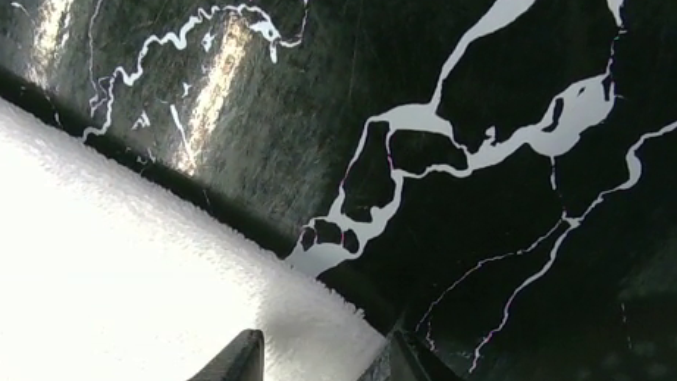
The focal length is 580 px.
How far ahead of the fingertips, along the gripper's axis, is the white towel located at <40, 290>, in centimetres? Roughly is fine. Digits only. 3
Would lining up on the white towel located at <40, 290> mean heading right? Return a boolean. False
